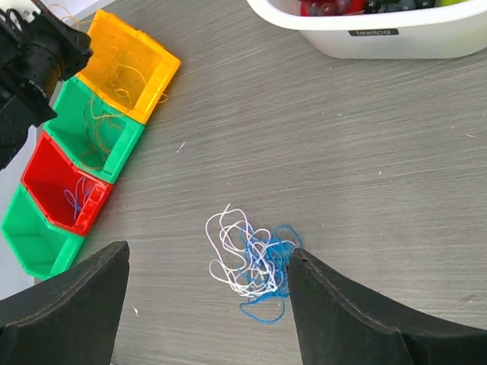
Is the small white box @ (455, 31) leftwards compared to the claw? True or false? False.
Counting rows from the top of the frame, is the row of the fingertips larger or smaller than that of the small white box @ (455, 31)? Larger.
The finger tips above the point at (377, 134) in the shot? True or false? False.
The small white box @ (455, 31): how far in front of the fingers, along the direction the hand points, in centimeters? 25.0 centimeters.
